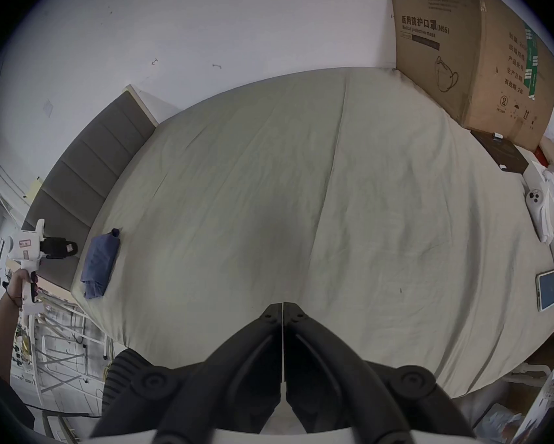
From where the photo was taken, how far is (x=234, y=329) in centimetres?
23.0

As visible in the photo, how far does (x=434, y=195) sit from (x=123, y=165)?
128.4 centimetres

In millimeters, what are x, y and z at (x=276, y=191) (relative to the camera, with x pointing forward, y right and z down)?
(337, -2, -56)

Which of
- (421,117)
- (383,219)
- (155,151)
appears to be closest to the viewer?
(383,219)

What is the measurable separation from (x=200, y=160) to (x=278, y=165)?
248 mm

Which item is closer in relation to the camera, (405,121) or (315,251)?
(315,251)

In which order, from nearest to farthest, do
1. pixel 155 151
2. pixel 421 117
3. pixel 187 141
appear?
pixel 421 117, pixel 187 141, pixel 155 151

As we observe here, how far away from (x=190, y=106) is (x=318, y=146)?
38.93 inches

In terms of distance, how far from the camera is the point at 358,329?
0.192m

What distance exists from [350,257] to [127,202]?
0.718 meters

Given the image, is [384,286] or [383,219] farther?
[383,219]

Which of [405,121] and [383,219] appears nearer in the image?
[383,219]

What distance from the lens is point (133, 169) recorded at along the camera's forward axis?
0.692m

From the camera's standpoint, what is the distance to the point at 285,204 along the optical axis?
0.316m

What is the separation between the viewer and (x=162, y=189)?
18.60 inches

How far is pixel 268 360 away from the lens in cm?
7.1

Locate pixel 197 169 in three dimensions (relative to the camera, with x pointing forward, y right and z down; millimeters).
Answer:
(460, -215, -142)

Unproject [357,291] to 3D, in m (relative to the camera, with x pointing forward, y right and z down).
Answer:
(0.217, 0.106, 0.090)

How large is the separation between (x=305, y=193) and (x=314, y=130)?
0.196m

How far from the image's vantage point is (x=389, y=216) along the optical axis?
253 millimetres

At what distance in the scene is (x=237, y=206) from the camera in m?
0.344

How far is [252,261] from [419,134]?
0.464 metres

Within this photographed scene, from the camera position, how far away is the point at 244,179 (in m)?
0.379
